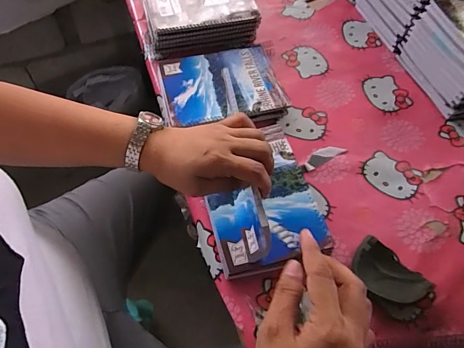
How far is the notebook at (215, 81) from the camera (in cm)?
61.8
